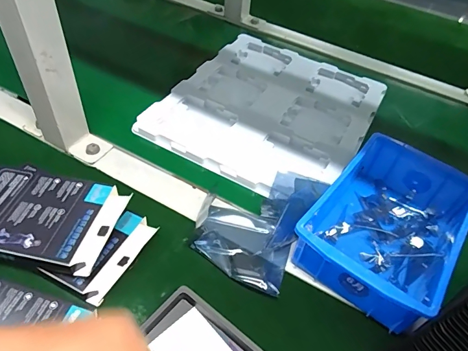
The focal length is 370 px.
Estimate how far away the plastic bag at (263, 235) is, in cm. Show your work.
Edge pixels: (290, 172), (240, 282)
Physical size ≈ 13.1 cm
Size in pixels = √((290 - 240)² + (282 - 172)²) = 121 px
Distance = focal length × physical size / size in pixels = 370 × 13.1 / 121 = 40.1 cm
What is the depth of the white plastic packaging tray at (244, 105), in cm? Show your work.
Edge pixels: (179, 82), (348, 162)
Physical size ≈ 28.0 cm
Size in pixels = √((348 - 179)² + (162 - 82)²) = 187 px
Distance = focal length × physical size / size in pixels = 370 × 28.0 / 187 = 55.4 cm
